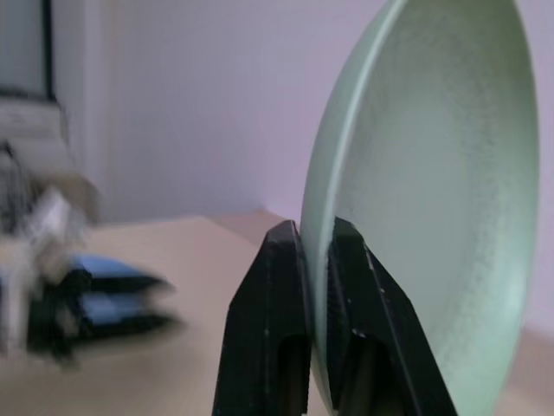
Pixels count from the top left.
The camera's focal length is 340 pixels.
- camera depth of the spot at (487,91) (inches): 6.2
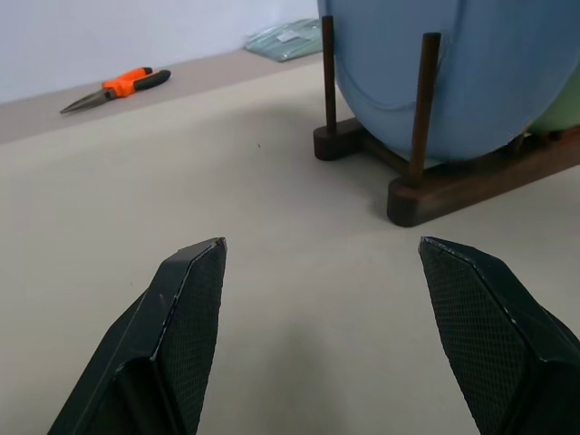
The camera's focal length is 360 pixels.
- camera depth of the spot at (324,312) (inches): 5.9
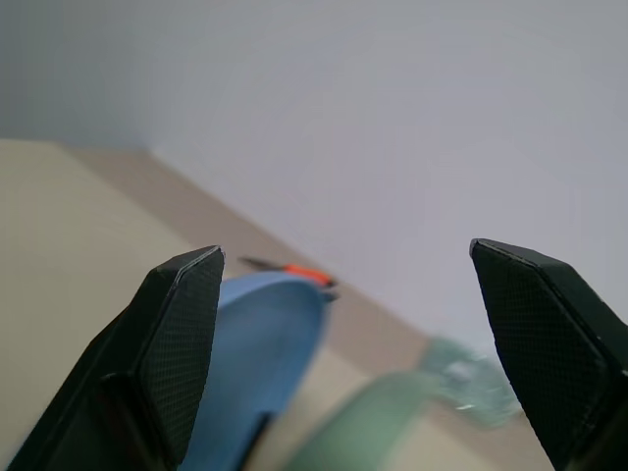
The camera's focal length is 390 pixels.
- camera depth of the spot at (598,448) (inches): 2.4
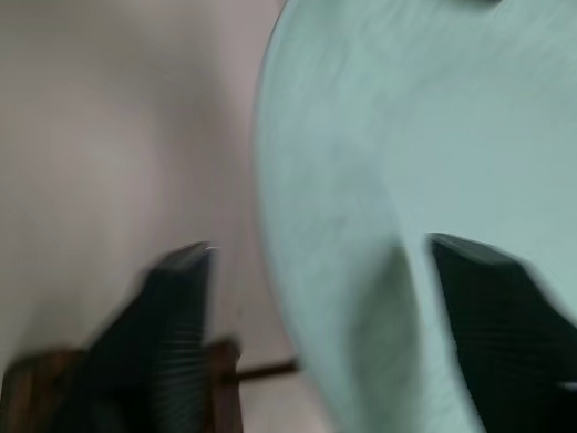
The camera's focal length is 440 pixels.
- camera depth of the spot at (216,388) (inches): 9.1
